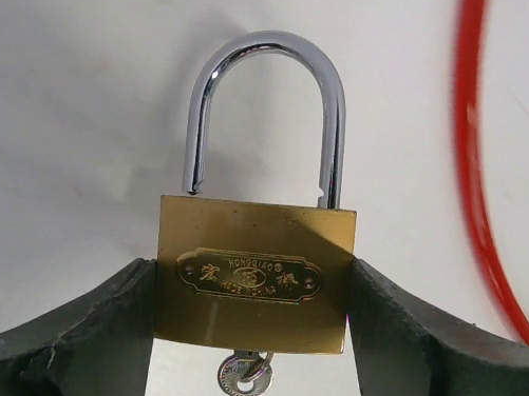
the chrome shackle near x=271, y=39 depth value: 5.6 inches
the small key near x=245, y=373 camera depth: 5.6 inches
distance from camera to the brass padlock near x=254, y=277: 5.3 inches
farther item, pixel x=509, y=49 vs pixel x=7, y=89: pixel x=509, y=49
the small key near x=245, y=373 ↔ the chrome shackle near x=271, y=39 distance: 4.6 inches
which farther pixel x=272, y=141 or pixel x=229, y=374: pixel x=272, y=141
